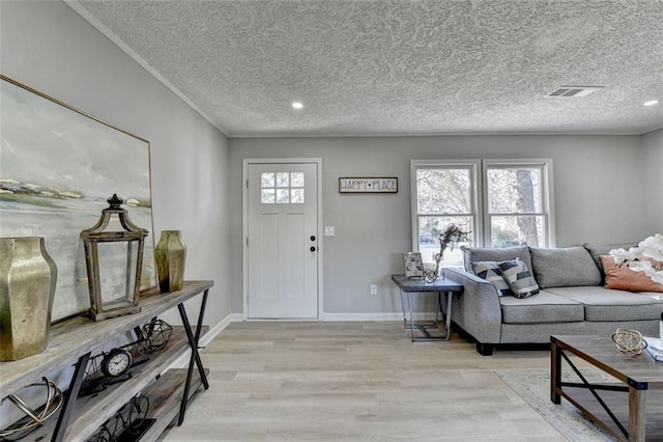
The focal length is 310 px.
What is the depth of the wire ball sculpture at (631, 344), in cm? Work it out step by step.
Edges: (613, 342), (646, 342)
Actual span ≈ 19.5 cm
Span in the image = 646 − 613 = 33 px
Depth = focal length × actual span / span in the image = 310 × 19.5 / 33 = 183.2 cm
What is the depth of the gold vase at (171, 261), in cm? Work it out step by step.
Edges: (169, 230), (169, 292)
Actual span ≈ 38.0 cm
Span in the image = 292 − 230 = 62 px
Depth = focal length × actual span / span in the image = 310 × 38.0 / 62 = 190.0 cm
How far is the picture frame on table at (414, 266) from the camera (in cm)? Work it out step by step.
Edges: (413, 252), (413, 277)
Actual span ≈ 29.8 cm
Span in the image = 277 − 252 = 25 px
Depth = focal length × actual span / span in the image = 310 × 29.8 / 25 = 369.5 cm
